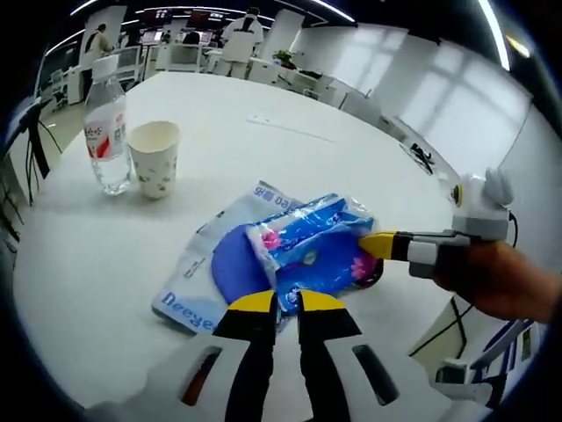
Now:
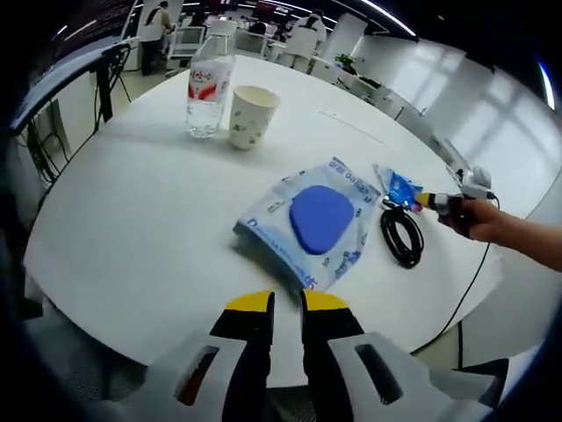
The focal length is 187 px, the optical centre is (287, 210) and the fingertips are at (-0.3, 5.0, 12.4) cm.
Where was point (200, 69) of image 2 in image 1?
[89, 124]
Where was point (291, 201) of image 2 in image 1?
[211, 255]
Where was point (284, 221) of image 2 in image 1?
[206, 282]
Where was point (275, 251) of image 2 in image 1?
[195, 331]
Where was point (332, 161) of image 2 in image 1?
[258, 186]
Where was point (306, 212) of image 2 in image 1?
[231, 264]
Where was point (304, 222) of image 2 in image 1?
[229, 279]
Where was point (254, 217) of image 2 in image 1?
[171, 291]
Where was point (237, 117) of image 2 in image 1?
[137, 168]
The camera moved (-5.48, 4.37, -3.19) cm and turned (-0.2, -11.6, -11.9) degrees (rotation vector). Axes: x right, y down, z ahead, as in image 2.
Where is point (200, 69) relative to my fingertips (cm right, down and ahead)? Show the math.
Same point in image 1: (89, 124)
Lens distortion: too large to triangulate
Estimated depth ≈ 15.8 cm
Right of the camera ≈ -10.4 cm
Down from the camera ≈ -17.0 cm
From the fingertips = (right, down, depth) - fingertips = (-10.4, -17.0, 15.8) - (-0.3, 5.0, 12.4) = (-10.1, -22.0, 3.4) cm
Between the fingers? no
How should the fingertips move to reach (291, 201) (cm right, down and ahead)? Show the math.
Same point in image 1: (211, 255)
Lens distortion: too large to triangulate
Estimated depth ≈ 22.4 cm
Right of the camera = (x - centre x) × depth / focal length = (291 - 287) × 22.4 / 187 = 0.5 cm
Down from the camera = (y - centre y) × depth / focal length = (201 - 210) × 22.4 / 187 = -1.1 cm
From the fingertips = (right, down, depth) - fingertips = (0.5, -1.1, 22.4) - (-0.3, 5.0, 12.4) = (0.8, -6.1, 10.0) cm
Between the fingers? no
